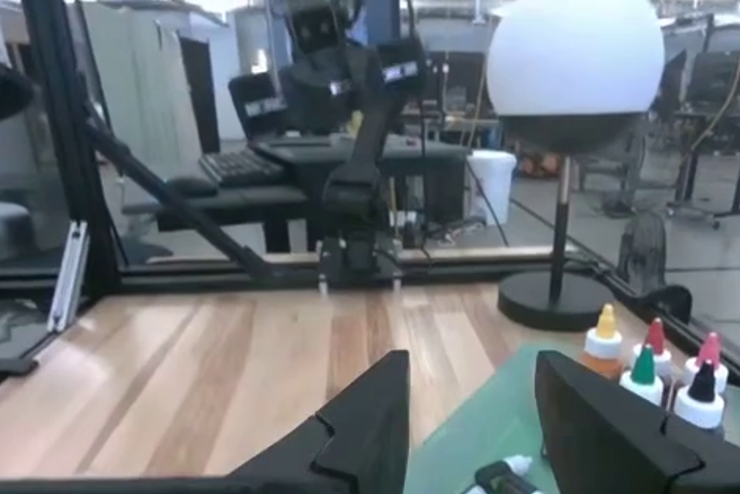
Is my hand nearer to the white cap at pixel (703, 413) or to the bottle at pixel (602, 342)?
=> Of the white cap at pixel (703, 413) and the bottle at pixel (602, 342), the fingers are closer to the white cap.
